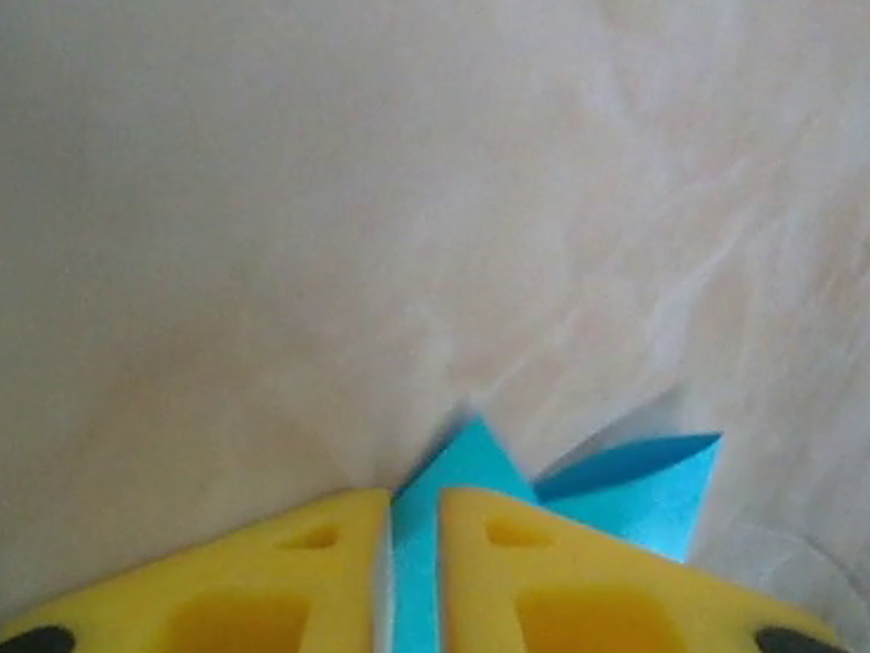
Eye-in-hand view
tool-frame move to the paper @ column 478, row 464: Right: 0.7 cm; up: 0.1 cm; forward: 0.9 cm.
